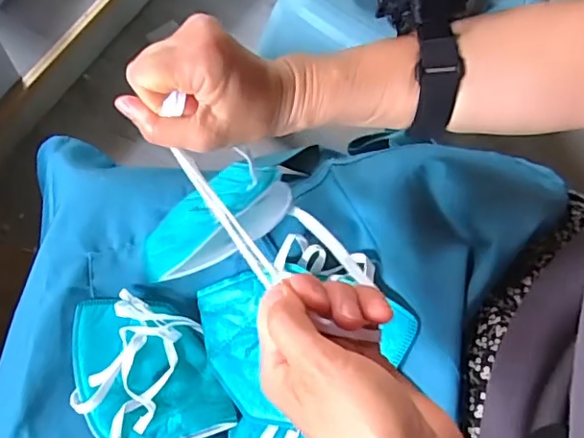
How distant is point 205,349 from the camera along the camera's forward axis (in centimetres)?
42.9

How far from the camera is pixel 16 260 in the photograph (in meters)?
0.706

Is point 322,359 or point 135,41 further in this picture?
point 135,41

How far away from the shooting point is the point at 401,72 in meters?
0.363

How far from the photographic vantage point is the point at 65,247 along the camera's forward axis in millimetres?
430

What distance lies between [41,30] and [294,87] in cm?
76.5

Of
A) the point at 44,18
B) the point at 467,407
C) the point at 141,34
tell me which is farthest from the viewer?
the point at 141,34

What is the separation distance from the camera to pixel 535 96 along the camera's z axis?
0.362 meters

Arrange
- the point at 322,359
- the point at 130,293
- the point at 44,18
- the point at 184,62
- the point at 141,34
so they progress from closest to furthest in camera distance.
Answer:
the point at 322,359
the point at 184,62
the point at 130,293
the point at 44,18
the point at 141,34

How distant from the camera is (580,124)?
1.242ft

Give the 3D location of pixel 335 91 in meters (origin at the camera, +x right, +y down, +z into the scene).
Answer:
(0.027, -0.082, 0.364)

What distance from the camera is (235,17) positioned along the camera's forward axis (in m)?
1.128

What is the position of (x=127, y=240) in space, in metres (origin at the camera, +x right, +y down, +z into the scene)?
(-0.132, 0.017, 0.434)

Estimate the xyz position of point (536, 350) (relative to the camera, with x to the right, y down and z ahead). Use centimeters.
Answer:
(14.3, 7.8, 35.1)

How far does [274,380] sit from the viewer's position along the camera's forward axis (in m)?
0.278

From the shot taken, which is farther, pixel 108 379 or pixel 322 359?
pixel 108 379

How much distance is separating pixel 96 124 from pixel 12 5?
0.775ft

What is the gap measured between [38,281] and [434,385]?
302mm

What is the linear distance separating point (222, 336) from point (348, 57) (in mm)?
222

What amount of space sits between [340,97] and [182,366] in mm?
230

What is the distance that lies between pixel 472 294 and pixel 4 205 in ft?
2.544

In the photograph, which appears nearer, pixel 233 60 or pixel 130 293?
pixel 233 60

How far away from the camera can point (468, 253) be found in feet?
1.275
